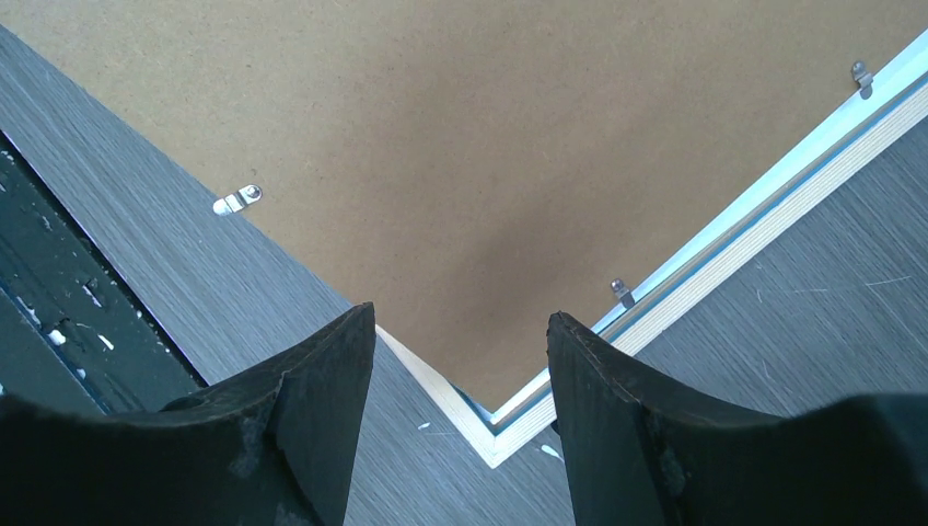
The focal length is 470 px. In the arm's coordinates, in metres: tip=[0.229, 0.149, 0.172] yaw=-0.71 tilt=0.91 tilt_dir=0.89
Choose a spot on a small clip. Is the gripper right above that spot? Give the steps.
Small clip: pixel (619, 289)
Where the gripper would land: (467, 300)
Error right in the image ≈ 0.093 m
Error up in the image ≈ 0.006 m
Image right, in the arm's axes = (cos(yaw), sin(yaw)) = (cos(-0.71), sin(-0.71)) = (0.758, -0.652)
Image up, in the arm's axes = (-sin(yaw), cos(yaw)) = (0.652, 0.758)
Move = error right × image right + error up × image up = 0.093 × (0.758, -0.652) + 0.006 × (0.652, 0.758) = (0.074, -0.056) m
New position = tip + move = (0.229, 0.149) + (0.074, -0.056) = (0.303, 0.093) m
Length of the move = √(0.074² + (-0.056)²) = 0.093 m
Lined up (within 0.02 m)? 0.093 ≥ 0.02, so no
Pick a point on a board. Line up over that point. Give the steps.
Board: pixel (584, 115)
Where the gripper would land: (467, 300)
Error right in the image ≈ 0.060 m
Error up in the image ≈ 0.097 m
Image right, in the arm's axes = (cos(yaw), sin(yaw)) = (cos(-0.71), sin(-0.71)) = (0.758, -0.652)
Image up, in the arm's axes = (-sin(yaw), cos(yaw)) = (0.652, 0.758)
Move = error right × image right + error up × image up = 0.060 × (0.758, -0.652) + 0.097 × (0.652, 0.758) = (0.109, 0.034) m
New position = tip + move = (0.229, 0.149) + (0.109, 0.034) = (0.338, 0.183) m
Length of the move = √(0.109² + 0.034²) = 0.114 m
Already lined up (within 0.02 m)? 0.114 ≥ 0.02, so no
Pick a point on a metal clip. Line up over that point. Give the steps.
Metal clip: pixel (861, 76)
Where the gripper would land: (467, 300)
Error right in the image ≈ 0.235 m
Error up in the image ≈ 0.136 m
Image right, in the arm's axes = (cos(yaw), sin(yaw)) = (cos(-0.71), sin(-0.71)) = (0.758, -0.652)
Image up, in the arm's axes = (-sin(yaw), cos(yaw)) = (0.652, 0.758)
Move = error right × image right + error up × image up = 0.235 × (0.758, -0.652) + 0.136 × (0.652, 0.758) = (0.267, -0.050) m
New position = tip + move = (0.229, 0.149) + (0.267, -0.050) = (0.496, 0.099) m
Length of the move = √(0.267² + (-0.050)²) = 0.272 m
Already lined up (within 0.02 m)? 0.272 ≥ 0.02, so no
